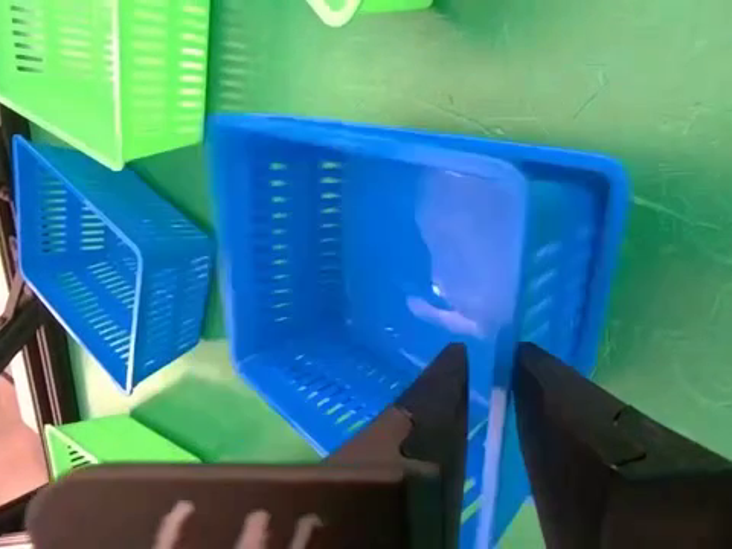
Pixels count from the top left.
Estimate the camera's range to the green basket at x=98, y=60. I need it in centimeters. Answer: ~33.7 cm.
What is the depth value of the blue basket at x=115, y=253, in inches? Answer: ~15.0 in.
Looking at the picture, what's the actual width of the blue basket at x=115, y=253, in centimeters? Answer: ~16.7 cm.
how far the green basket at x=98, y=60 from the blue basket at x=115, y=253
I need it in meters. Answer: ~0.140 m.
